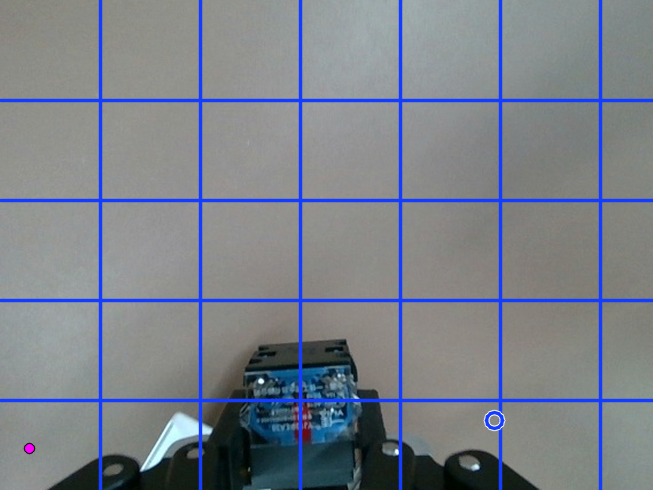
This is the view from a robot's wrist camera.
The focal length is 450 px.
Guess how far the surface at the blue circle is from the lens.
45 cm
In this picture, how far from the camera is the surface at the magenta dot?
42 cm
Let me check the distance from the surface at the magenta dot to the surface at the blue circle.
46 cm
